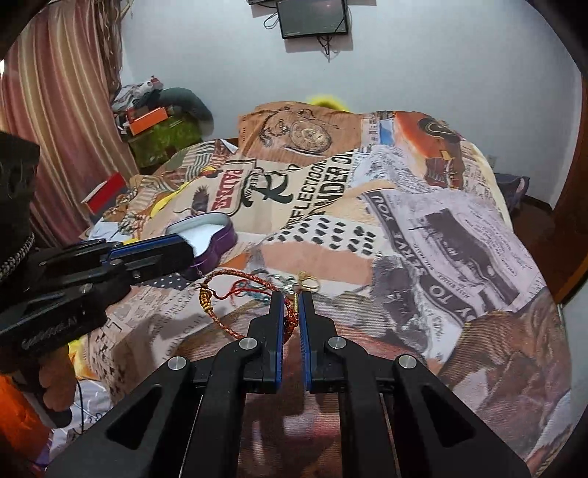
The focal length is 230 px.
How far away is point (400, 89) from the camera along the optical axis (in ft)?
3.321

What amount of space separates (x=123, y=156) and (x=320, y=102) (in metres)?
1.554

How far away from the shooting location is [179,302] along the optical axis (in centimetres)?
19.6

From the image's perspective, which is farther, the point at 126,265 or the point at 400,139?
the point at 400,139

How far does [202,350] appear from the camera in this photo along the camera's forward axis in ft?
0.479

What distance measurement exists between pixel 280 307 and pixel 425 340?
112 mm

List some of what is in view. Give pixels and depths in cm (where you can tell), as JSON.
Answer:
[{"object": "red braided bracelet", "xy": [235, 291]}, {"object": "bed", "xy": [423, 235], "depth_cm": 24.3}]

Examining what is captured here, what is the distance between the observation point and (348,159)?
1.392 feet

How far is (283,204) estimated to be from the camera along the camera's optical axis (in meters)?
0.346

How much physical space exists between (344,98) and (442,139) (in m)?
0.919

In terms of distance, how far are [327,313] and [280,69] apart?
5.027ft

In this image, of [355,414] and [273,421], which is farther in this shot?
[273,421]

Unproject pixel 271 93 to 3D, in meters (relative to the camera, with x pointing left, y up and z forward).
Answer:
(0.104, 1.016, 1.297)

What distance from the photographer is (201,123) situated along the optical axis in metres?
1.607

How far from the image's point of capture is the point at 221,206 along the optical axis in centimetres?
37.4

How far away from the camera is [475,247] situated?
0.705ft

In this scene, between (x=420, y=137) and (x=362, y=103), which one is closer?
(x=420, y=137)

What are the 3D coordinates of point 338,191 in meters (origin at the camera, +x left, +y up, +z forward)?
(-0.080, 0.081, 0.340)
